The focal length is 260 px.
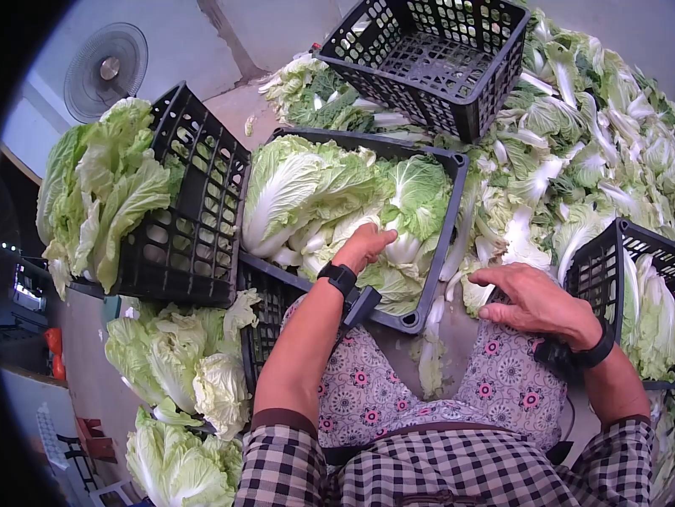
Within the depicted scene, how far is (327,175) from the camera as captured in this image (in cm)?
45.5

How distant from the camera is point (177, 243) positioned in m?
0.366

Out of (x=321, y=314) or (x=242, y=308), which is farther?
(x=242, y=308)

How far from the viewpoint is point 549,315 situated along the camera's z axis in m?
0.192

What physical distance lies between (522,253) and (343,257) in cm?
50.0

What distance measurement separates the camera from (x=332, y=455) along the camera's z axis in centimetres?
31.7

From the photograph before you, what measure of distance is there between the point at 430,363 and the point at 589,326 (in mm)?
454

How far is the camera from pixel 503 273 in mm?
244

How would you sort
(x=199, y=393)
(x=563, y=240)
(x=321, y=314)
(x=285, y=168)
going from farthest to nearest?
(x=563, y=240), (x=285, y=168), (x=199, y=393), (x=321, y=314)

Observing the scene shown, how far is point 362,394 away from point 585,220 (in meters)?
0.747

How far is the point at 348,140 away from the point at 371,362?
0.450 metres

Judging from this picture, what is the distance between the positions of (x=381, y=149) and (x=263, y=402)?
49.5cm

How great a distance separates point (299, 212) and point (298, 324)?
0.847 ft

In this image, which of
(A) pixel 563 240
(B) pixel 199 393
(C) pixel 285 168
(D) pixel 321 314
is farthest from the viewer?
(A) pixel 563 240

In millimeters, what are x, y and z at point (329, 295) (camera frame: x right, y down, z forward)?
(-11, 53, 324)

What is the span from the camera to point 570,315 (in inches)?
7.01

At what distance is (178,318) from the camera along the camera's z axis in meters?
0.385

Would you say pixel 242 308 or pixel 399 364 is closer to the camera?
pixel 242 308

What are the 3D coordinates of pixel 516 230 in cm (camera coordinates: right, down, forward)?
(46.4, -6.5, 56.0)

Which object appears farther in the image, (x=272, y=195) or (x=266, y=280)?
(x=266, y=280)

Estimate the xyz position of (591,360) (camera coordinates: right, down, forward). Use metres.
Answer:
(0.265, 0.117, 0.158)

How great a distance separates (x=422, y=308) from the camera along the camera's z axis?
0.362m

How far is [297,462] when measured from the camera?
0.159 metres
